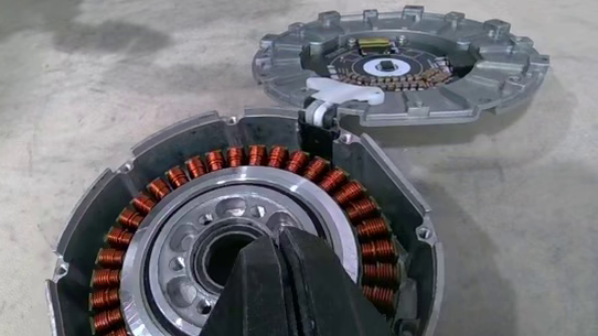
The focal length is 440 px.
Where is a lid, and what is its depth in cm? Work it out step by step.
Position in the image: (445, 68)
Edge pixels: (253, 71), (548, 59)
Span in the image = √((548 - 253)² + (71 - 59)²) = 295 px
Physical span ≈ 10.3 cm
Depth = focal length · physical span / span in the image = 440 · 10.3 / 295 = 15.4 cm
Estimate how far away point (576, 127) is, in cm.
14.6
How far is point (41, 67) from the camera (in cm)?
23.3
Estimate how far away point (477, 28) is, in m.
0.167
